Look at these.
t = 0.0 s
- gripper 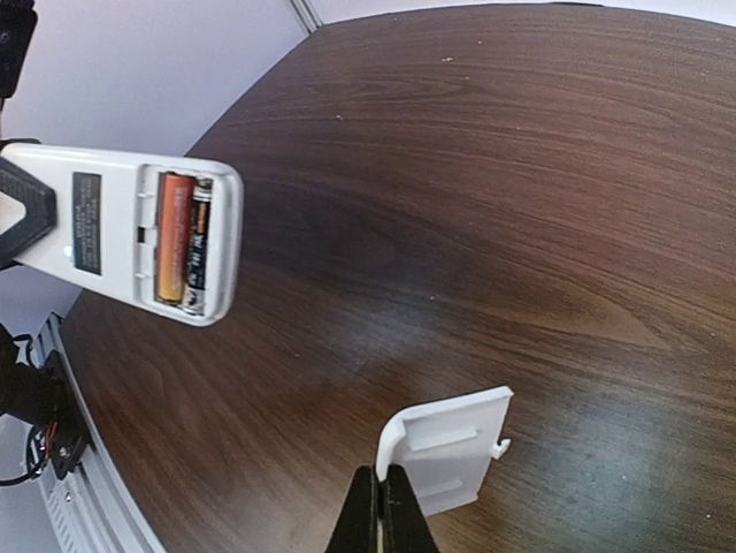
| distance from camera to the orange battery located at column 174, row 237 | 114 mm. |
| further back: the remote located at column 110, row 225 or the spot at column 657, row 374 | The spot at column 657, row 374. |
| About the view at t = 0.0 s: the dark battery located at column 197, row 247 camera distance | 115 mm. |
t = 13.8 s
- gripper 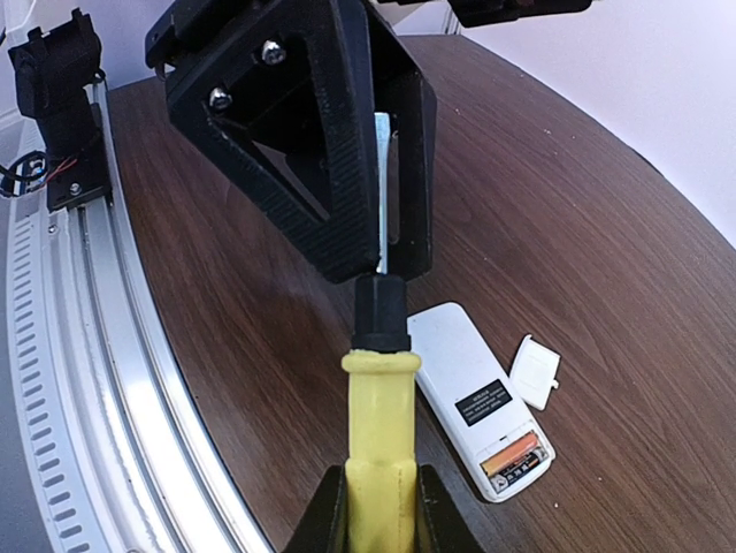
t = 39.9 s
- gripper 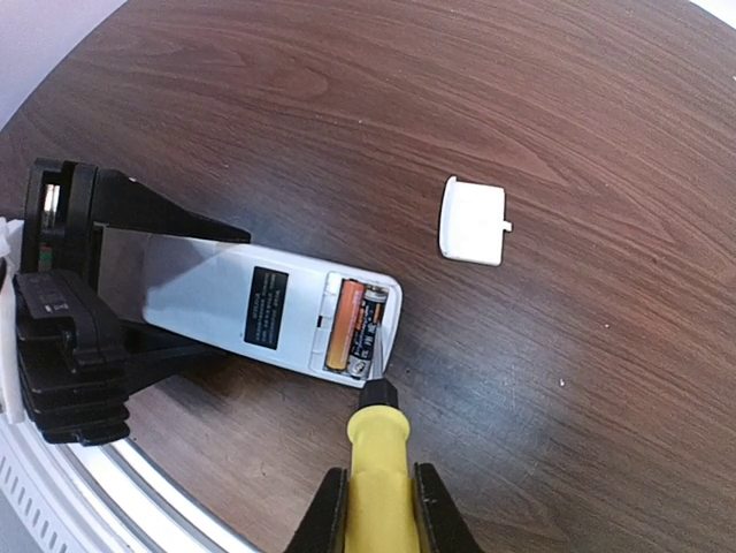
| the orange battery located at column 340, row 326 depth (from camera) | 176 mm. |
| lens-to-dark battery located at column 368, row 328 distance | 177 mm. |
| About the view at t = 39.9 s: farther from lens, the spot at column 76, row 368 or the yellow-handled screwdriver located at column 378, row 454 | The yellow-handled screwdriver located at column 378, row 454. |
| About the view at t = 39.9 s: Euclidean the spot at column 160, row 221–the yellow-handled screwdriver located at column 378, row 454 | 121 mm. |
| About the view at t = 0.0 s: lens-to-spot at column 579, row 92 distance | 284 mm. |
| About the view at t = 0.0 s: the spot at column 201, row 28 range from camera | 541 mm. |
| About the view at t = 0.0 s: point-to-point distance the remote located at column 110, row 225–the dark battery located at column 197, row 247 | 36 mm. |
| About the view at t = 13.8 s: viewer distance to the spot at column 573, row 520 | 197 mm. |
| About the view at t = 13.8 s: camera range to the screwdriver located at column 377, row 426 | 82 mm. |
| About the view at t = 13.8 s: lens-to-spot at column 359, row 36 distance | 89 mm. |
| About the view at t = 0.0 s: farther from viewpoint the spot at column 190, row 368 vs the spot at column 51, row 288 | The spot at column 51, row 288. |
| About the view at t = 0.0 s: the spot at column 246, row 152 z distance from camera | 444 mm. |
